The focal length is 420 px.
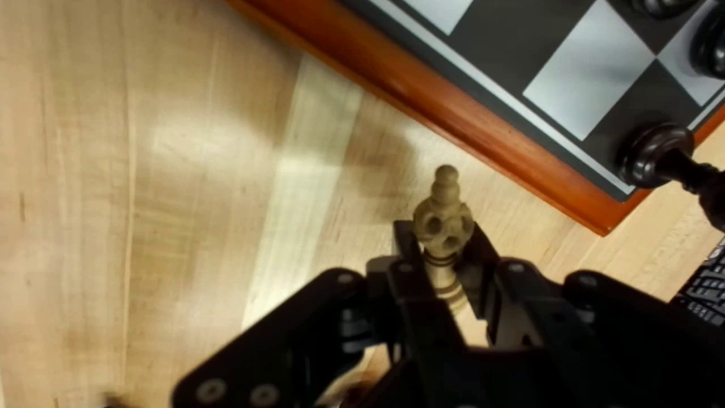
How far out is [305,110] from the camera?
0.533 ft

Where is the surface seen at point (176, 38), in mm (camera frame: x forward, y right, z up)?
(141, -63, 56)

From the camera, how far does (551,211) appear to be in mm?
214

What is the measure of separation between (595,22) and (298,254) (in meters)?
0.152

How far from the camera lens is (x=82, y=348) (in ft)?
0.659

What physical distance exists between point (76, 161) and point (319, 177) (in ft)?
0.300

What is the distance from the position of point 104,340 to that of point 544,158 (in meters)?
0.220

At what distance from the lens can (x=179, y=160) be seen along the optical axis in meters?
0.163

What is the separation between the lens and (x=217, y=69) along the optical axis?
0.487 feet

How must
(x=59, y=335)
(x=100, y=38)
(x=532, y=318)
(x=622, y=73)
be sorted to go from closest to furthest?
(x=532, y=318) → (x=100, y=38) → (x=622, y=73) → (x=59, y=335)

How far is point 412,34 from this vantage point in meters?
0.135

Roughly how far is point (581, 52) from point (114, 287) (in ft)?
0.707

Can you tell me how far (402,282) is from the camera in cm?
11.8

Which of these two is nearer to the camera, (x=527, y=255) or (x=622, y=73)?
(x=622, y=73)

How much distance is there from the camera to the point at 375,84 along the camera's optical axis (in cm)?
14.7

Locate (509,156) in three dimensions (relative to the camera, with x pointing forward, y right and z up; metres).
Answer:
(0.173, 0.061, 0.020)

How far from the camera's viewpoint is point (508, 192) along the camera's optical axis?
0.202 m

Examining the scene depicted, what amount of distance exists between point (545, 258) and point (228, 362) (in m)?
0.194

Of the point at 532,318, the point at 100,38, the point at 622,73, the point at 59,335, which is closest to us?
the point at 532,318

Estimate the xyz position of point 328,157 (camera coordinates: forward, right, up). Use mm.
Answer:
(175, -15, 20)

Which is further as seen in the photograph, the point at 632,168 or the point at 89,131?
the point at 632,168

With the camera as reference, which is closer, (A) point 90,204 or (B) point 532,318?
(B) point 532,318

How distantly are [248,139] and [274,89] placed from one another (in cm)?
2.2
